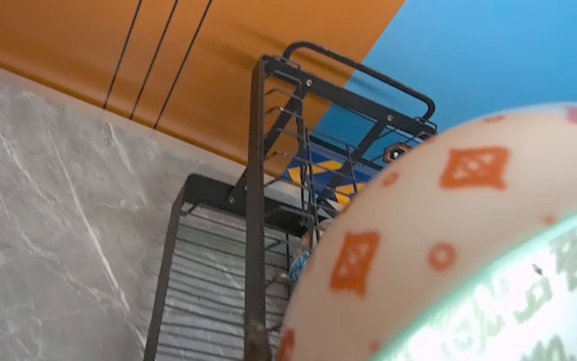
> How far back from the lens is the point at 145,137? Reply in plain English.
Depth: 59.6 centimetres.
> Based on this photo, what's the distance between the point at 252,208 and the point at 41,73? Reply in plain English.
Straight line: 44.5 centimetres.
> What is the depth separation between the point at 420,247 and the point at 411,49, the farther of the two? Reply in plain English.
Depth difference is 48.0 centimetres.
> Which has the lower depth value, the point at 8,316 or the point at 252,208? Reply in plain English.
The point at 252,208 sits closer.
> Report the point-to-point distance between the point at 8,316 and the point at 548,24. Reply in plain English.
It comes to 63.9 centimetres.
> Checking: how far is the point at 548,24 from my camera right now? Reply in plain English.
Somewhere near 52.1 centimetres.
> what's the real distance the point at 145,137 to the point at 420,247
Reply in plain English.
Roughly 57.4 centimetres in a straight line.
